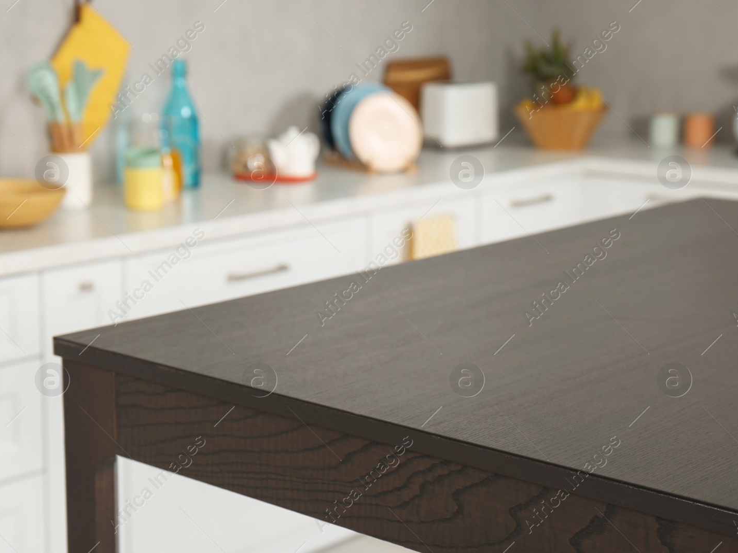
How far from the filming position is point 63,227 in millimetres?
1951

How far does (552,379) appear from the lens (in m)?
0.78

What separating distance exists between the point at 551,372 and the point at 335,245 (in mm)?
1528

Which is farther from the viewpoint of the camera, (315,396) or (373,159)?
(373,159)

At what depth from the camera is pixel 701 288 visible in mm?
1096

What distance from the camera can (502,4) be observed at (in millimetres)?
3685

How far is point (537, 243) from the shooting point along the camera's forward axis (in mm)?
1331

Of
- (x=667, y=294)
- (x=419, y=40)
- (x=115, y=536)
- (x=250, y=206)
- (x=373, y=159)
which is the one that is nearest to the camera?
(x=115, y=536)

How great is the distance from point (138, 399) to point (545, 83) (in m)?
2.82

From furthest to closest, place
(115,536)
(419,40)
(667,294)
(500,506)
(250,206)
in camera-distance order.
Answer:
(419,40) > (250,206) > (667,294) > (115,536) > (500,506)

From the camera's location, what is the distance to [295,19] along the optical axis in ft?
9.64

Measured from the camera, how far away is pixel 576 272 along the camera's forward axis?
3.81ft

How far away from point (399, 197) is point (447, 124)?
798 millimetres

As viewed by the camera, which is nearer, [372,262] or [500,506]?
[500,506]

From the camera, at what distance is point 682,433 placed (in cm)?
67

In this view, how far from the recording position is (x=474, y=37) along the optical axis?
360 centimetres

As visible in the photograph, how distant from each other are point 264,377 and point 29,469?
118 centimetres

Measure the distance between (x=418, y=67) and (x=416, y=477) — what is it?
111 inches

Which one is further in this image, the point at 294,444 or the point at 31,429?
the point at 31,429

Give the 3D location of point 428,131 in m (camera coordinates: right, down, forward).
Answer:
(0.20, -0.49, 3.23)

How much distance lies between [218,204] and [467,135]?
1228mm

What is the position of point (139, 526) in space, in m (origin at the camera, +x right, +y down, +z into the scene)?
(-0.46, 0.50, 1.88)

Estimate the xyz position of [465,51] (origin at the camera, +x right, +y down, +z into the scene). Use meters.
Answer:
(0.36, -0.85, 3.57)
